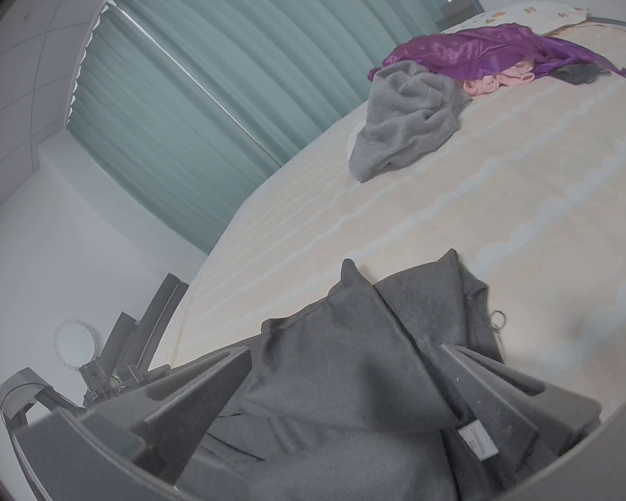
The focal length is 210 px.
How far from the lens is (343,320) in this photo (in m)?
0.15

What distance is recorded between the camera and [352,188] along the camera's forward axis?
0.32 m

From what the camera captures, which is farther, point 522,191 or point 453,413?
point 522,191

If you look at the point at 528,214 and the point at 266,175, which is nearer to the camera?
the point at 528,214

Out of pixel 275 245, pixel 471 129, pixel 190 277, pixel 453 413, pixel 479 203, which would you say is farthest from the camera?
pixel 190 277

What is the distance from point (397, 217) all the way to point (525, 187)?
121mm

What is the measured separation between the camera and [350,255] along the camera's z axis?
0.22 m

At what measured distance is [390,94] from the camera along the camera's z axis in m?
0.22

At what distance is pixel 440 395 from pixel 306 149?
1153mm

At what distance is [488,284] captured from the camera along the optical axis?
0.10 meters

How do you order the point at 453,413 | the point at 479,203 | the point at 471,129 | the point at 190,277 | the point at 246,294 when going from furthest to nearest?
the point at 190,277, the point at 246,294, the point at 471,129, the point at 479,203, the point at 453,413

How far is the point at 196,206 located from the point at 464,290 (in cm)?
234.4

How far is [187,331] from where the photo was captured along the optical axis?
1.729ft

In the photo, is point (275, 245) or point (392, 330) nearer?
point (392, 330)

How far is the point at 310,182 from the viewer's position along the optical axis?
0.53 metres

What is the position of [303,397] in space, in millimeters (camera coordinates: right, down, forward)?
(-9, 105, 128)

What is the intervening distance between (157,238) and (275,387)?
2657mm

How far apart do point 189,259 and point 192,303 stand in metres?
1.96

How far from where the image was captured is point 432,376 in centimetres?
8.5

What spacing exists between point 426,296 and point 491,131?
22.3 cm

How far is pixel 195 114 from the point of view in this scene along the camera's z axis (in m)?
1.33

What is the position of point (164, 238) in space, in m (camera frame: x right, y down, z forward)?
(-1.758, -0.133, 2.169)

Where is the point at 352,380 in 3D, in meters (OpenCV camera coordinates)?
(0.023, 0.082, 0.115)
